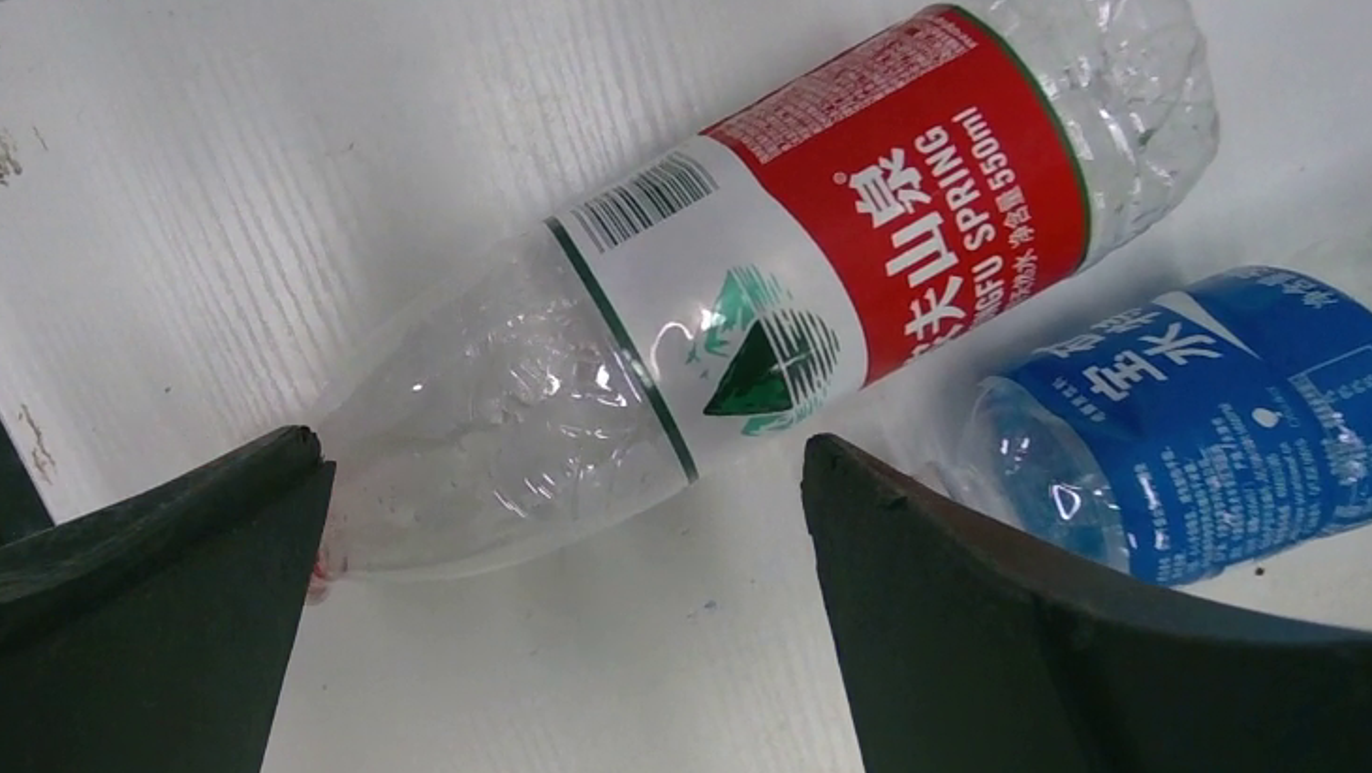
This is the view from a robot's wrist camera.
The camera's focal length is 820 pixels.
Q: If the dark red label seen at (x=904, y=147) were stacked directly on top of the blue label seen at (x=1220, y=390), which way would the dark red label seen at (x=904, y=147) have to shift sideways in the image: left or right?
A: right
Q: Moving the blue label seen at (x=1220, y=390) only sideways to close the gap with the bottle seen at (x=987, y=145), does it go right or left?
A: left
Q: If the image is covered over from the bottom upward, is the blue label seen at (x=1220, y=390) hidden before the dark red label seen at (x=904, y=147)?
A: yes
